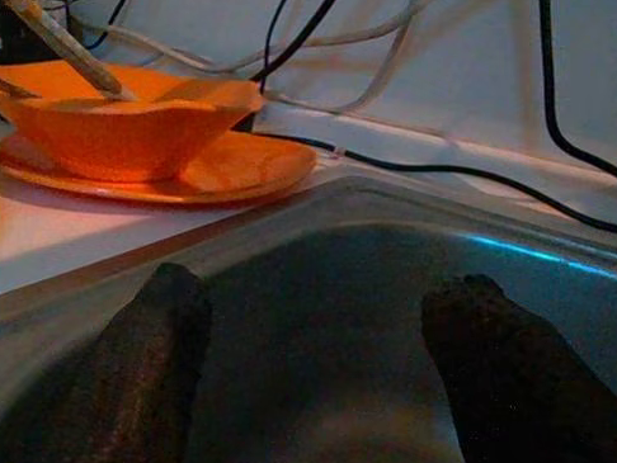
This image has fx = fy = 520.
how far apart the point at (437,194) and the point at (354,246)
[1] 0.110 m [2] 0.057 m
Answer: [1]
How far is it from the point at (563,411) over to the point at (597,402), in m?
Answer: 0.004 m
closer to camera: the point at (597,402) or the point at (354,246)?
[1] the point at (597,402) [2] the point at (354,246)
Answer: [1]
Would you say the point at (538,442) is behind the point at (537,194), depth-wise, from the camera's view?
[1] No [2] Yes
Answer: [1]
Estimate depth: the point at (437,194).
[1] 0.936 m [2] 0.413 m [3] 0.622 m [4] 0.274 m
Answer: [2]
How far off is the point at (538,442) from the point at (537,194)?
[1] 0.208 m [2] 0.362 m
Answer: [2]
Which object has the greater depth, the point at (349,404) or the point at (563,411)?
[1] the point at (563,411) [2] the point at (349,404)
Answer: [2]
